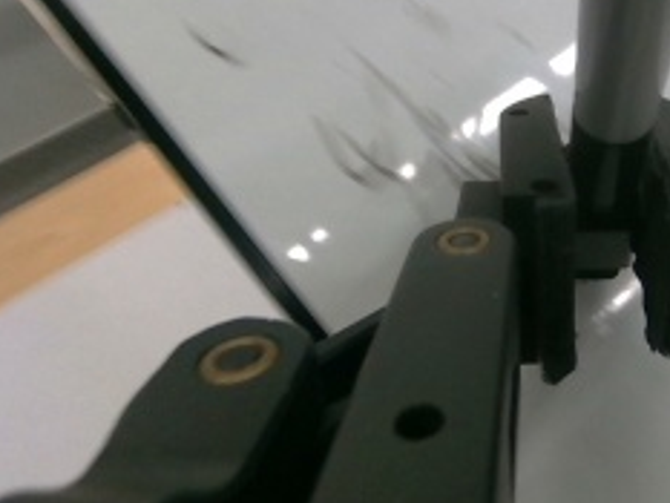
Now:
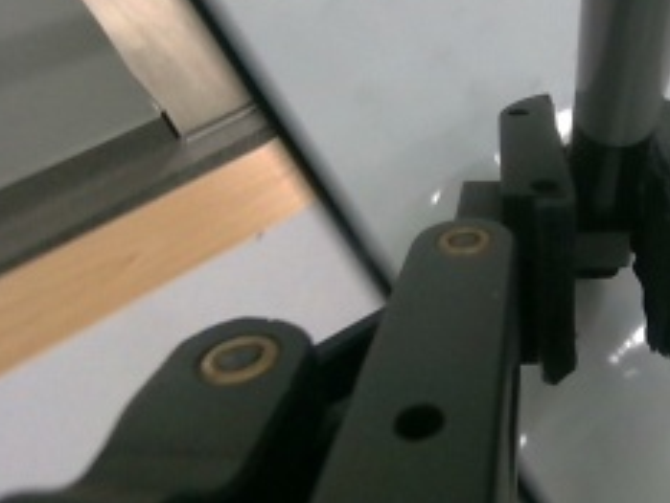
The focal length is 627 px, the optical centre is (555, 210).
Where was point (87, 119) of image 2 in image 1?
[31, 114]
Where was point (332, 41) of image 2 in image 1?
out of view
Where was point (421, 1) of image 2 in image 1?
out of view
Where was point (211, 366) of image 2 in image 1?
on the gripper
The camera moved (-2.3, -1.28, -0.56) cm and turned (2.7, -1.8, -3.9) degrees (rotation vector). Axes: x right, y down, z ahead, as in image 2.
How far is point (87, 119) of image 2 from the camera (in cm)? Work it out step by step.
In image 1: (31, 114)
Lens distortion: too large to triangulate
Estimated depth ≈ 120.3 cm
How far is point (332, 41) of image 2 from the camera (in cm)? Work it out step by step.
In image 1: out of view, so can't triangulate
Estimated depth ≈ 11.2 cm
